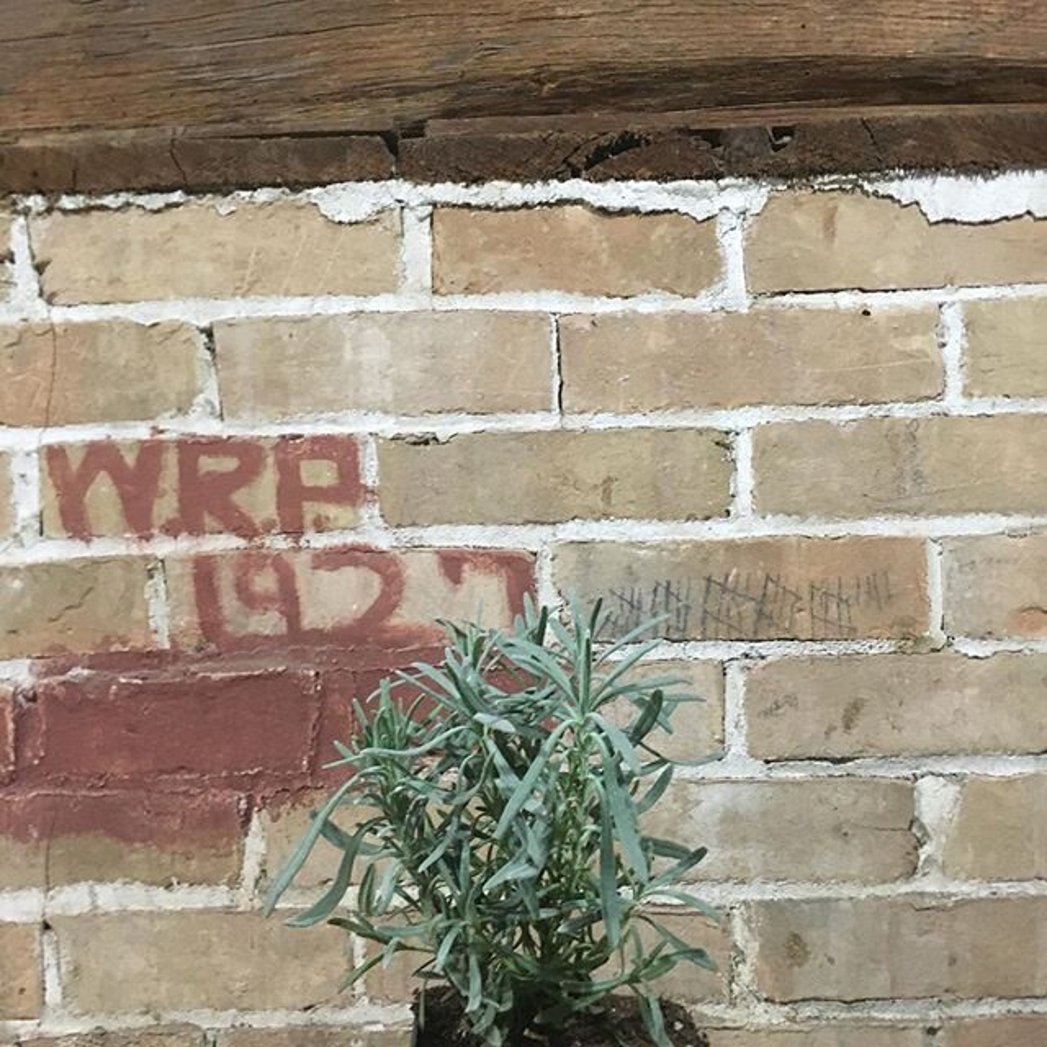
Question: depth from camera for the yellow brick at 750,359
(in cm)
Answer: ~96.5 cm

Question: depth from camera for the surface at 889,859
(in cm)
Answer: ~97.1 cm

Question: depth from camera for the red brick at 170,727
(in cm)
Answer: ~97.3 cm

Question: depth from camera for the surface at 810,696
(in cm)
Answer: ~96.9 cm

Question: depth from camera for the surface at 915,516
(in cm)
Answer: ~96.6 cm

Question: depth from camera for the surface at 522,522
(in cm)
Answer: ~96.8 cm

